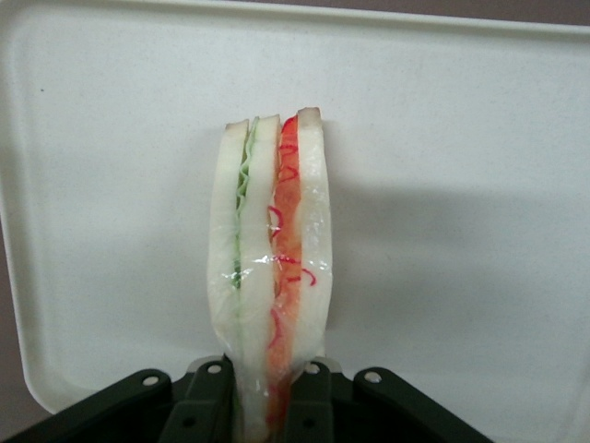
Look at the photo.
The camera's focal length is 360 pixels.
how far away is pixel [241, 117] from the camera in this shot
Approximately 7.9 inches
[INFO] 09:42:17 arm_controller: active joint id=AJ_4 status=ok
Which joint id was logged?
The logged joint id is AJ_4.
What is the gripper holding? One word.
Sandwich
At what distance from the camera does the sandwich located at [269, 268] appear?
Approximately 5.4 inches
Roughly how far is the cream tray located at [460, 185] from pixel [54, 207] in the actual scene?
Approximately 9.6 inches
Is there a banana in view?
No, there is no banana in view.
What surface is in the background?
It is a pale, off-white tray with a raised rim.
